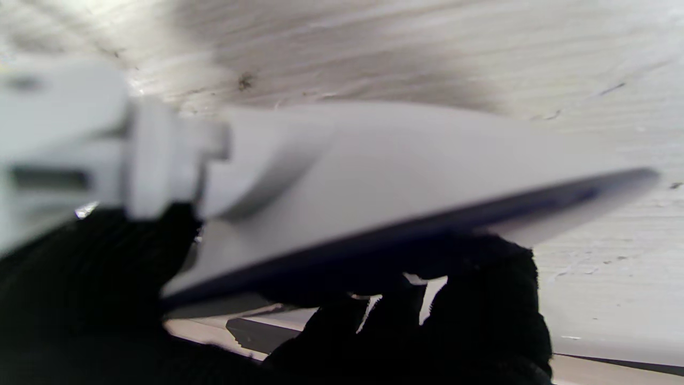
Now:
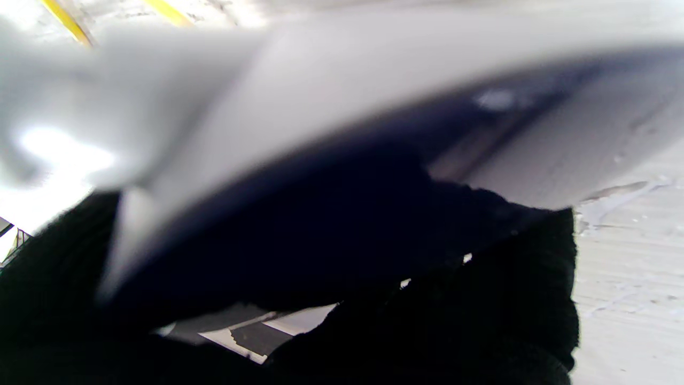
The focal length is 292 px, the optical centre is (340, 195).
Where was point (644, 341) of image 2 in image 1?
[606, 294]
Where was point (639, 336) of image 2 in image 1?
[601, 291]
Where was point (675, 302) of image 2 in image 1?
[625, 261]
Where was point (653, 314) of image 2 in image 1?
[608, 272]
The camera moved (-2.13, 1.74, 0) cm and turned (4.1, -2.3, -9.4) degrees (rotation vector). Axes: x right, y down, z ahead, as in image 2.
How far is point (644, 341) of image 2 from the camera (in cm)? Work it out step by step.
Same point in image 1: (606, 294)
Lens distortion: too large to triangulate
Depth ≈ 19.0 cm
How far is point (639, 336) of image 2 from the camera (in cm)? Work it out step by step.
Same point in image 1: (601, 291)
Lens distortion: too large to triangulate
Depth ≈ 18.8 cm
